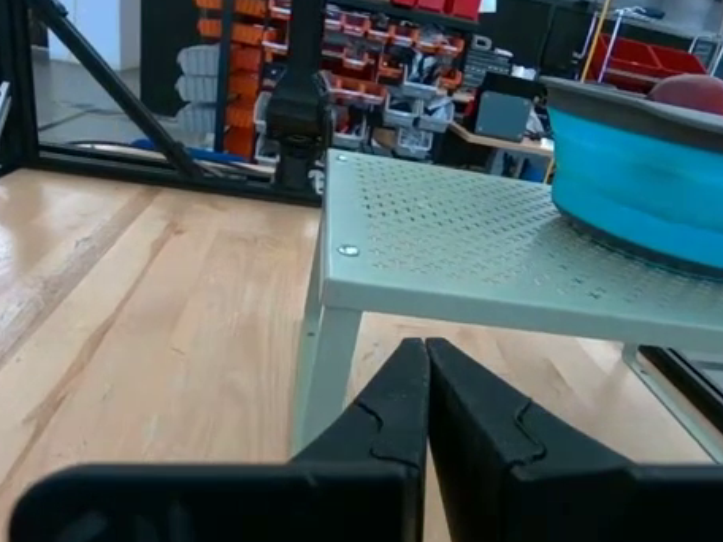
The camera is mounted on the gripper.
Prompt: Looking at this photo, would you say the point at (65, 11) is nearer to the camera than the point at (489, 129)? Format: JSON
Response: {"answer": true}

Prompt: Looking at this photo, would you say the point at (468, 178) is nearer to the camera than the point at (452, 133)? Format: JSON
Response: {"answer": true}

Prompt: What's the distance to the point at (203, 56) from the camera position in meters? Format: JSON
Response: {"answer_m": 2.53}

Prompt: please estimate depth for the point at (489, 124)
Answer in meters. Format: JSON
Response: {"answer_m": 2.27}

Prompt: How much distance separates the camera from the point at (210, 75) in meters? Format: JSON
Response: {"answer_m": 2.57}

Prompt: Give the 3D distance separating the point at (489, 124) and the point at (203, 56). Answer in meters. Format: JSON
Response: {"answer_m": 1.43}

